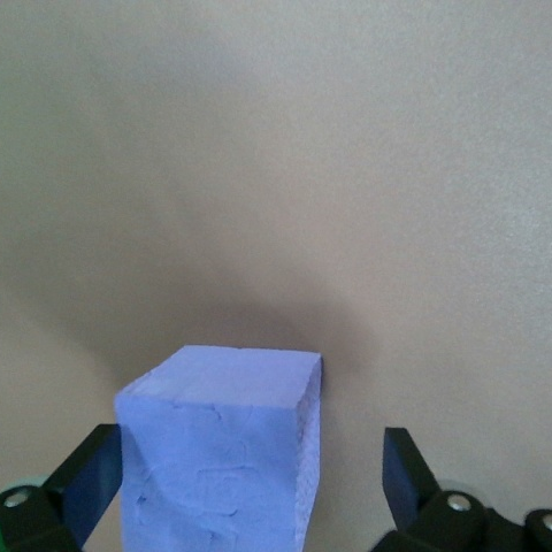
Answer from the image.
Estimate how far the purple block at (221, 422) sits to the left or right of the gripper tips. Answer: Left by 0.8 cm.
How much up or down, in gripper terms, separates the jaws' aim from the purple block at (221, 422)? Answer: Up by 2.1 cm.
